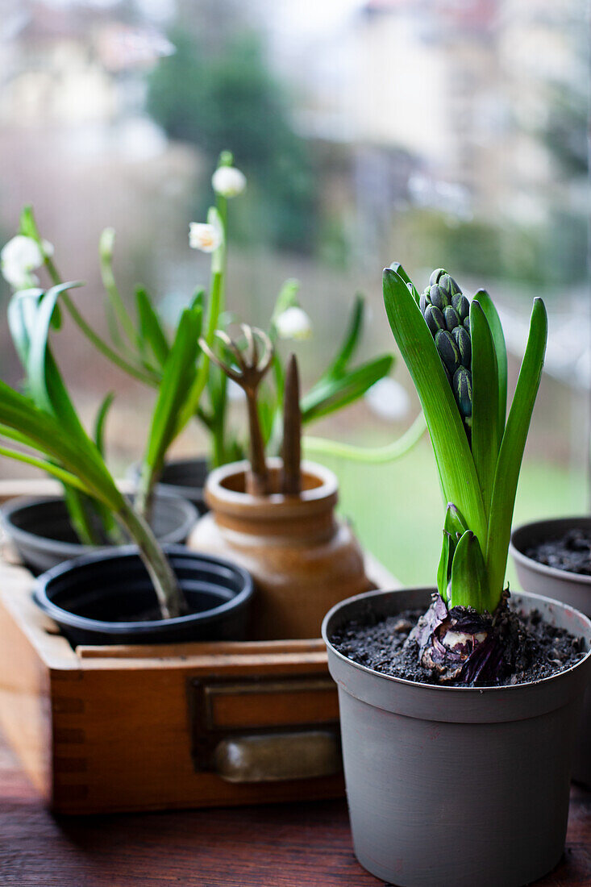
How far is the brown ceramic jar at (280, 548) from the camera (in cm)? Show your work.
Opposite edges: (189, 546), (360, 547)
Real size ≈ 13.9 cm
Apparent size = √((360 - 189)² + (547 - 546)²) = 171 px
Focal length ≈ 870 px
Distance = focal length · real size / apparent size = 870 · 13.9 / 171 = 70.7 cm
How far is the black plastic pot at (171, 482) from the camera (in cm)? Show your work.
Opposite edges: (128, 473), (208, 473)
Real size ≈ 9.9 cm
Apparent size = 208 - 128 = 80 px
Distance = focal length · real size / apparent size = 870 · 9.9 / 80 = 107.7 cm
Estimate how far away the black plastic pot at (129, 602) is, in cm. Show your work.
Opposite edges: (33, 598), (254, 591)
Real size ≈ 17.9 cm
Apparent size = √((254 - 33)² + (598 - 591)²) = 221 px
Distance = focal length · real size / apparent size = 870 · 17.9 / 221 = 70.5 cm
